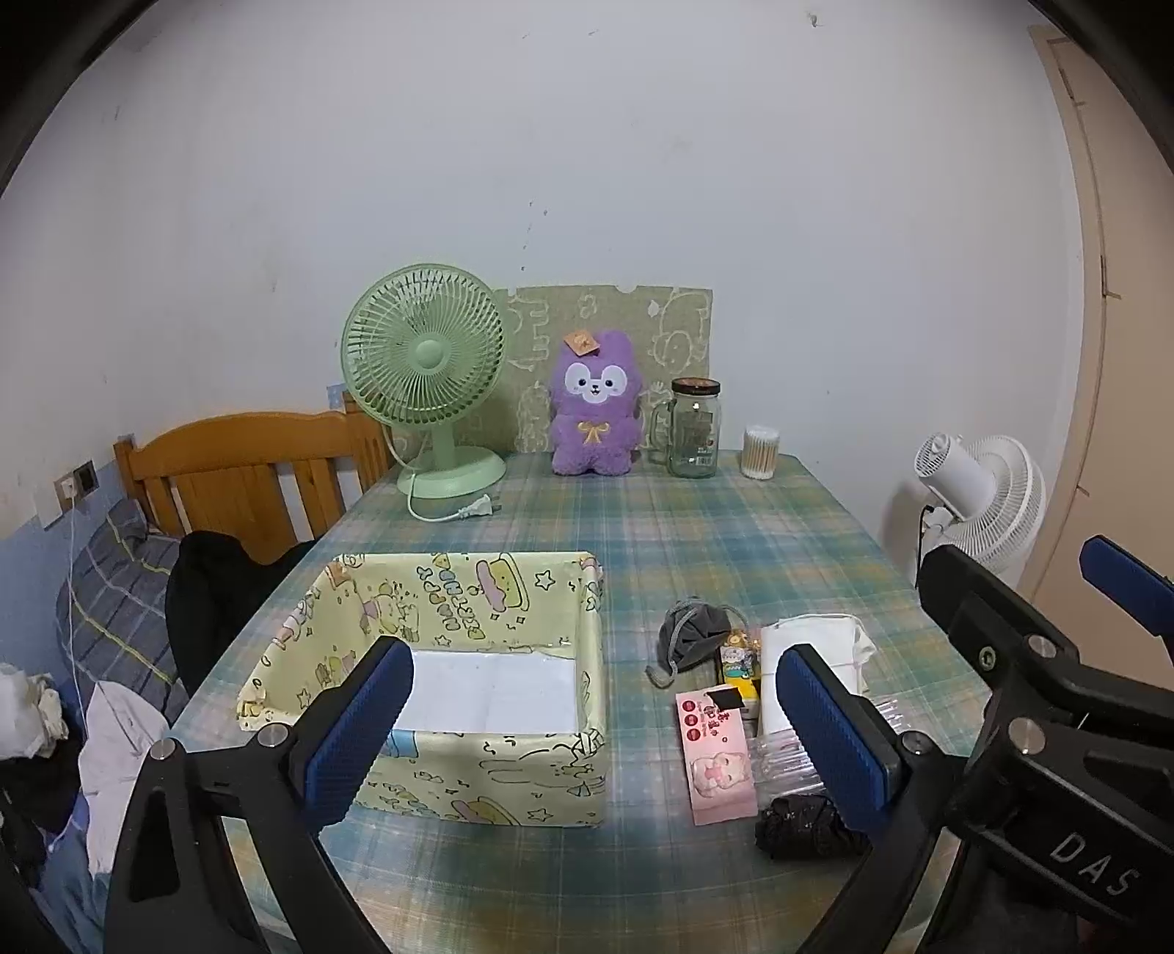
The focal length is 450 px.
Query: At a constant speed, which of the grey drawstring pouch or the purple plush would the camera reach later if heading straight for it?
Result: The purple plush.
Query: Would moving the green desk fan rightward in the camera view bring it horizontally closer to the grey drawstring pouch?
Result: Yes.
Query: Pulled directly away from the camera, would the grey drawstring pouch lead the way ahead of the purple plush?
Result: No.
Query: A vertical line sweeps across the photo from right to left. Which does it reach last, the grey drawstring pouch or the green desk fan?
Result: The green desk fan.
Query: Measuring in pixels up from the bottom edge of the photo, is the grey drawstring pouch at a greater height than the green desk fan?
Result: No.
